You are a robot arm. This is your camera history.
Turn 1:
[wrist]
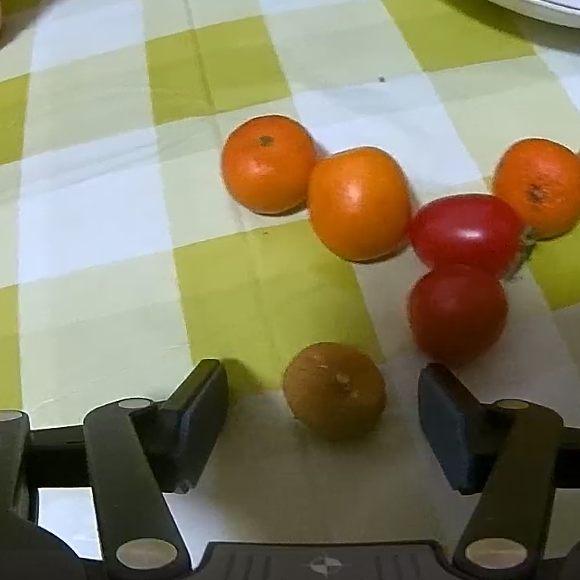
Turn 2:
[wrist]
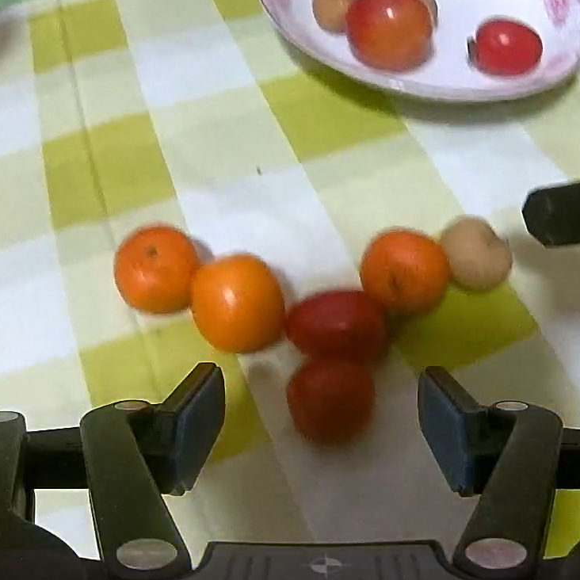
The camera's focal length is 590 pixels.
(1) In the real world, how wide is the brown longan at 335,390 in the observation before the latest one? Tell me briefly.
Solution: It's about 3 cm across.
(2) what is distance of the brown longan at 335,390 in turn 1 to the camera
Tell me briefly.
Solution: Roughly 15 cm from the viewpoint.
